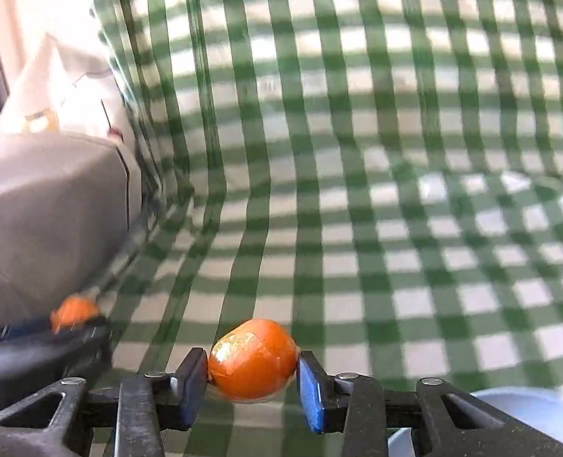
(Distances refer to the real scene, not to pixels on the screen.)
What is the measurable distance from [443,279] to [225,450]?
0.236 meters

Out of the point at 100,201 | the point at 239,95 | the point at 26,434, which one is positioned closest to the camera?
the point at 26,434

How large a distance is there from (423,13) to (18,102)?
625 millimetres

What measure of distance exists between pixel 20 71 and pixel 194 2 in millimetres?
555

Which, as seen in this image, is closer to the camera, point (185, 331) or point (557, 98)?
point (185, 331)

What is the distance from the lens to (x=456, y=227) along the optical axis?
388mm

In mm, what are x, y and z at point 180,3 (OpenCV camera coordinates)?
(-137, -328, 461)

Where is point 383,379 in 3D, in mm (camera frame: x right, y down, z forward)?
(73, 104, 243)

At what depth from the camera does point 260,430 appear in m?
0.214

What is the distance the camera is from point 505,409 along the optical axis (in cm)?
18.2

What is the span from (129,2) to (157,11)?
0.190 ft

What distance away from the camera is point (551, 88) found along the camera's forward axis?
42.4cm

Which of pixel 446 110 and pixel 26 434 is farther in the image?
pixel 446 110

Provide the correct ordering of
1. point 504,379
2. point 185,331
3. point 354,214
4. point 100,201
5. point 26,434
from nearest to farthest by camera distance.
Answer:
point 26,434 → point 504,379 → point 185,331 → point 100,201 → point 354,214

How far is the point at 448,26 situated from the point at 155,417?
1.782 ft

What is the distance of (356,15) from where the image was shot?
0.441 metres

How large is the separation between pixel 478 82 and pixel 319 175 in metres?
0.263

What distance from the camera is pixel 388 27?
0.439 m

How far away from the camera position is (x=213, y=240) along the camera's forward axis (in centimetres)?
41.9

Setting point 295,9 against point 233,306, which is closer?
point 233,306

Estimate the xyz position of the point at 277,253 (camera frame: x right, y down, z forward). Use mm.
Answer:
(-4, 25, 381)

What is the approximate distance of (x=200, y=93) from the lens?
0.485 meters

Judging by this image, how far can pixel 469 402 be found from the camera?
76 mm
